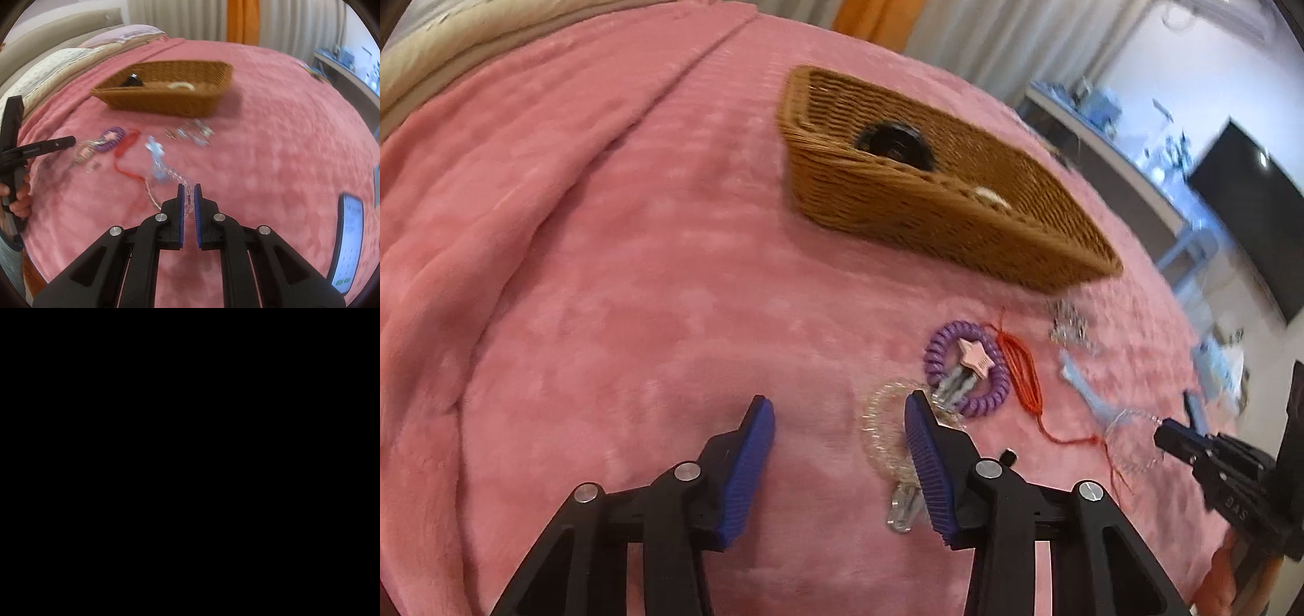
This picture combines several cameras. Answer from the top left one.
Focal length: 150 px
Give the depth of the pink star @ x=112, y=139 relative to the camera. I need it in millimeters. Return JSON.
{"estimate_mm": 212}
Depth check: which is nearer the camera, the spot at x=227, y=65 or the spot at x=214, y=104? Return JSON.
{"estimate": "spot at x=214, y=104"}
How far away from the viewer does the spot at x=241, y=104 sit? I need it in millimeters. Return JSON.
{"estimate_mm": 262}
